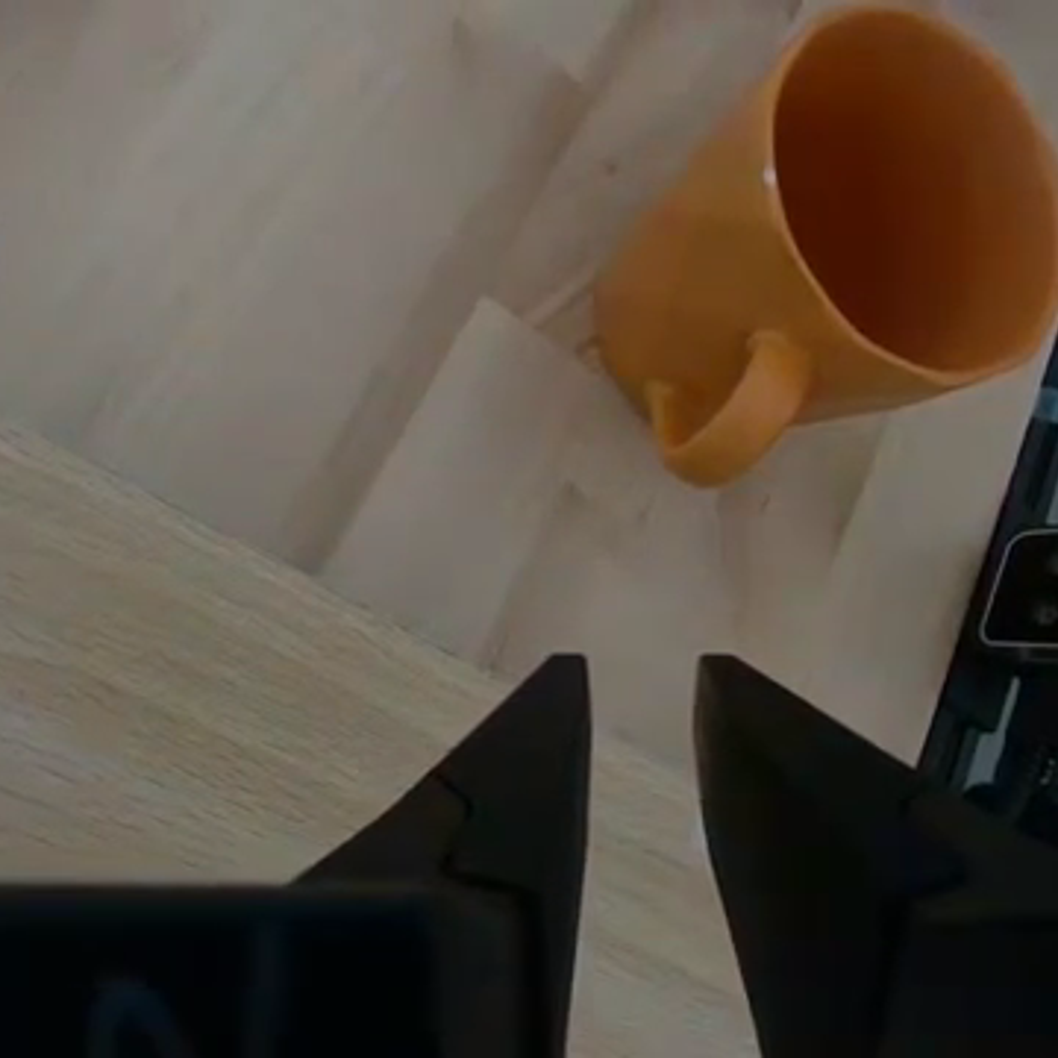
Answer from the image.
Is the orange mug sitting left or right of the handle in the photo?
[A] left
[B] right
[B] right
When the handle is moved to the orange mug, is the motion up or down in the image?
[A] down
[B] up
[B] up
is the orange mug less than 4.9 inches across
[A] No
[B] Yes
[B] Yes
